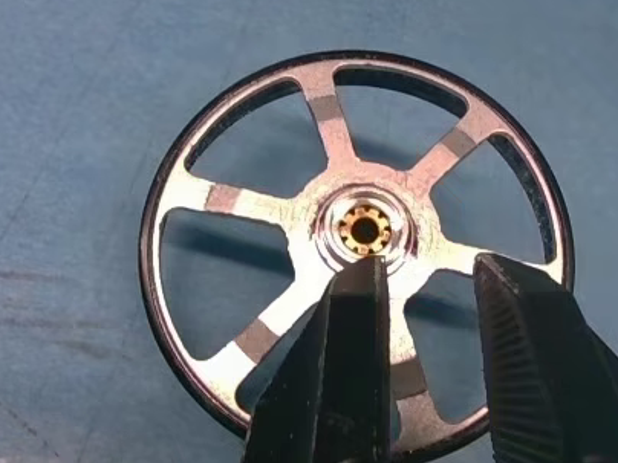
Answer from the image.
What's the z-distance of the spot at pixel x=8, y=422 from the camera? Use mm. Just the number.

119

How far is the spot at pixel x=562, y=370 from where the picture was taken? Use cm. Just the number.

6.9

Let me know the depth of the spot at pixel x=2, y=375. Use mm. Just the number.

123

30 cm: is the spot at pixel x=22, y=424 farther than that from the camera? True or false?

False

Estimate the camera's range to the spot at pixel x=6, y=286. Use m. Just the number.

0.132

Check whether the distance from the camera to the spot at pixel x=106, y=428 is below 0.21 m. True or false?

True

